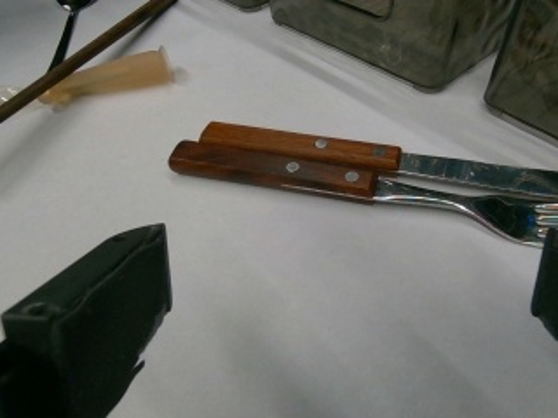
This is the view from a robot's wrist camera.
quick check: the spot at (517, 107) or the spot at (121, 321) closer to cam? spot at (121, 321)
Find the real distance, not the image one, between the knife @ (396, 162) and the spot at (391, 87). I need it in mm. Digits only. 70
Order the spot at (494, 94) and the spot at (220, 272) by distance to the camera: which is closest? spot at (220, 272)
